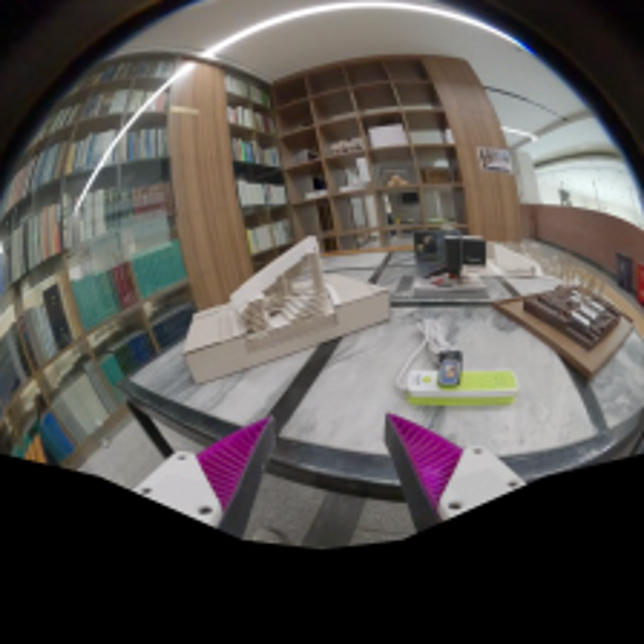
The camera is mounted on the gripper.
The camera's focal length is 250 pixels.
Does the camera see the surface at (283,447) from a shorter distance than the surface at (294,334)?
[1] Yes
[2] No
1
Distance between the surface at (317,168) and the surface at (294,334) please
[1] 552 cm
[2] 322 cm
2
depth of the surface at (320,127)
[1] 572 cm
[2] 382 cm
[3] 255 cm
[4] 171 cm
3
Depth of the surface at (452,392) from the viewer?
[1] 4 cm
[2] 34 cm
[3] 8 cm
[4] 17 cm
2
camera to the surface at (317,168) distance pls
[1] 432 cm
[2] 301 cm
2
In this picture, how far from the camera is the surface at (257,283)?
[1] 62 cm
[2] 127 cm
1
Checking: how far is the surface at (294,191) from my camera right now?
[1] 308 cm
[2] 144 cm
1
